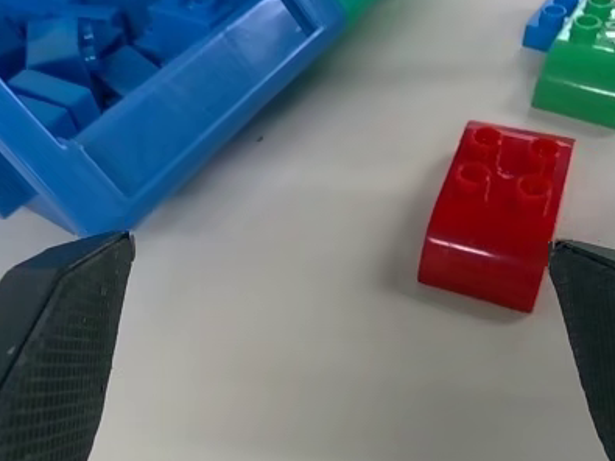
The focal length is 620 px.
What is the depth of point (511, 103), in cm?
23.1
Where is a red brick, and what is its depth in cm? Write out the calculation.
Pixel: (497, 211)
Endpoints: (438, 197), (554, 227)
Size in pixels = sqrt((554 - 438)**2 + (227 - 197)**2) = 120 px
True size ~ 3.1 cm
Depth = focal length * true size / size in pixels = 620 * 3.1 / 120 = 16.0 cm
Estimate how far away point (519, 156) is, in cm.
17.9
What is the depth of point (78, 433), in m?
0.076
